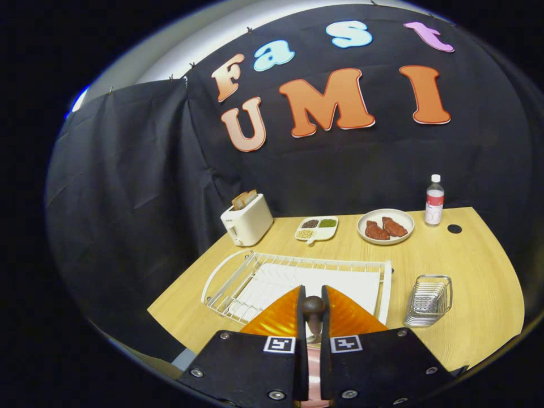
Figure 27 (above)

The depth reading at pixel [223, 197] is 44.9in.
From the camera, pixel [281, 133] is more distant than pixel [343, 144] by 4.7in.
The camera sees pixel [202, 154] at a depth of 41.7in.
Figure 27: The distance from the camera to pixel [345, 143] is 24.6in.
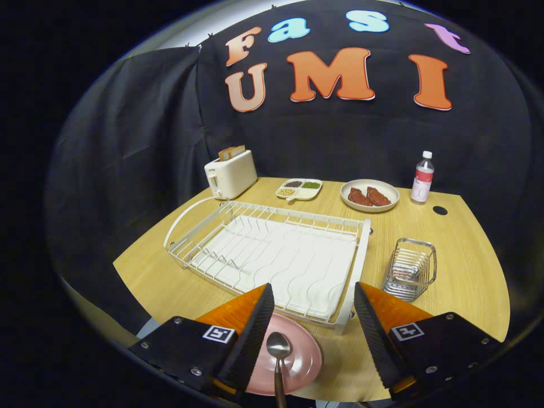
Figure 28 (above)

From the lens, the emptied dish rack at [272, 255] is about 14.8in away.
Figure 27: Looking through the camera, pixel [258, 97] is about 28.3in away.
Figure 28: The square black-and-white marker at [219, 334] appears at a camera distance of 2.6in.
